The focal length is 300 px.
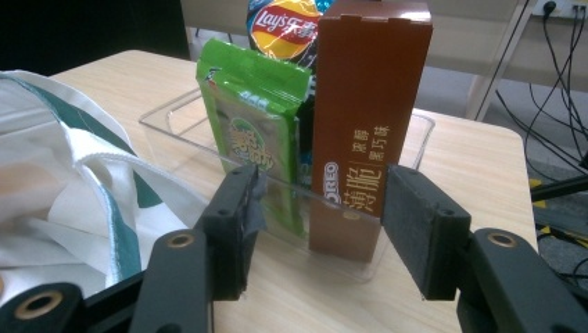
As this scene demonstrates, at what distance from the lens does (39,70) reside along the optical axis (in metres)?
1.15

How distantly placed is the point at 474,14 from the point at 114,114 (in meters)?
1.46

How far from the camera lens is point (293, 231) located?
0.880 ft

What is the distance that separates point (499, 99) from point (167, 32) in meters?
1.97

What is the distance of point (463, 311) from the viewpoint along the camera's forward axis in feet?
0.22

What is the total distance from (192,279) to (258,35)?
0.782ft

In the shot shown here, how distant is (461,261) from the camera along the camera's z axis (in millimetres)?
70

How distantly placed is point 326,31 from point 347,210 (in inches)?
4.52

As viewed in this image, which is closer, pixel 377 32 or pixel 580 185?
pixel 377 32

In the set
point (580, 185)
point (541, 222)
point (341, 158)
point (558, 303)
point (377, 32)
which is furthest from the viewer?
point (541, 222)

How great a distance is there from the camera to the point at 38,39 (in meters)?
1.11

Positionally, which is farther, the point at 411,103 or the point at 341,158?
the point at 341,158

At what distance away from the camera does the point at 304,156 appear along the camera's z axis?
0.23 meters

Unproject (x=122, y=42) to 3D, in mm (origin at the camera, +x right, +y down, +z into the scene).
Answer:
(-800, -584, 1399)

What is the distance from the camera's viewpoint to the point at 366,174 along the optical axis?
7.64 inches

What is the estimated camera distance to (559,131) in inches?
64.24

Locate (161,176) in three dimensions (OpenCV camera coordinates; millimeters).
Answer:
(-67, 5, 152)
